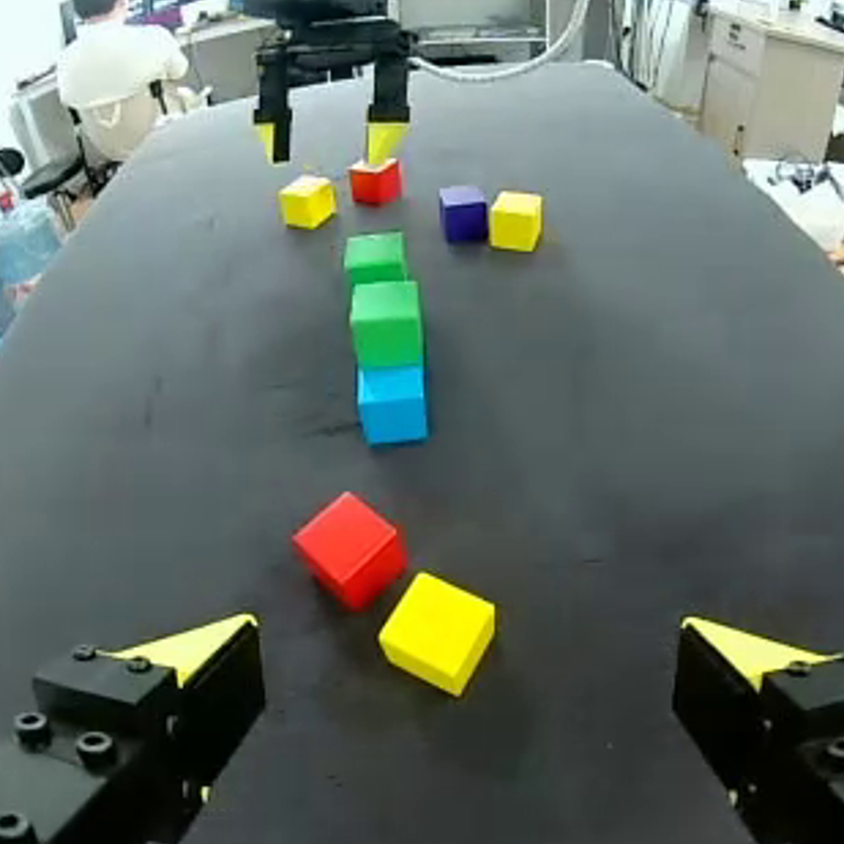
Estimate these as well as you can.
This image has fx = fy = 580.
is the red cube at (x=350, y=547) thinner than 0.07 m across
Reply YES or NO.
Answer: YES.
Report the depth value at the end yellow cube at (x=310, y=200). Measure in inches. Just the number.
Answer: 16
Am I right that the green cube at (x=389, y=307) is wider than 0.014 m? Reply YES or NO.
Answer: YES.
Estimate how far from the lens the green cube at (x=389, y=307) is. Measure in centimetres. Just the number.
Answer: 26
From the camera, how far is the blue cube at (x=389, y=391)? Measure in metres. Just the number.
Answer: 0.26
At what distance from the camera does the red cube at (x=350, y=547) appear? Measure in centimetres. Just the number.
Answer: 21
